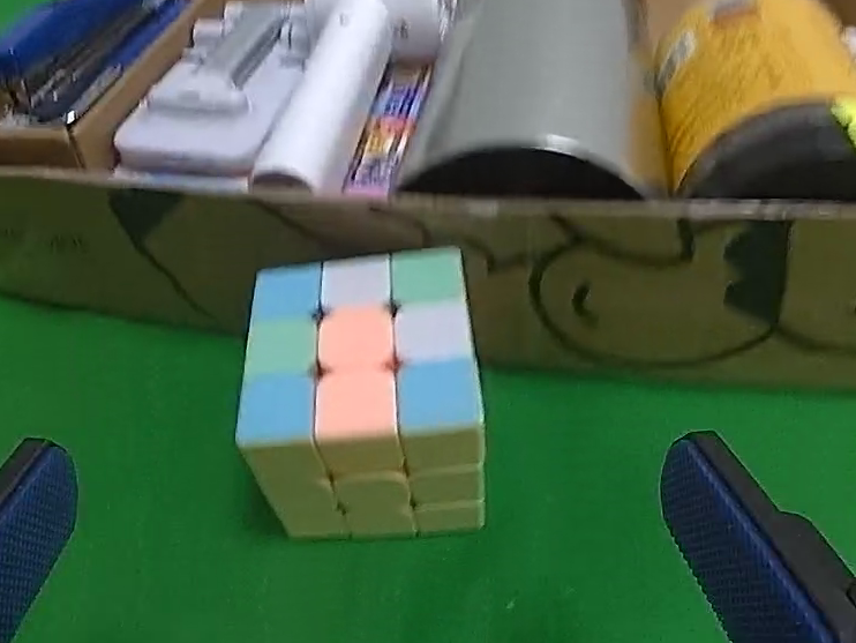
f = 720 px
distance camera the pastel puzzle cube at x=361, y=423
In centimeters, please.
Depth: 15.8 cm.
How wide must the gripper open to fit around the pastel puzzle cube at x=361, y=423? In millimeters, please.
58 mm or so.
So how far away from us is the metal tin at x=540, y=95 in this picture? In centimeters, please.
21.3 cm from the camera.
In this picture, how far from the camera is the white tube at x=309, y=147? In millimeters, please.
The camera is 242 mm from the white tube at x=309, y=147.
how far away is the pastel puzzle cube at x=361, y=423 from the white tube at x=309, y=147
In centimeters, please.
11.2 cm or so.
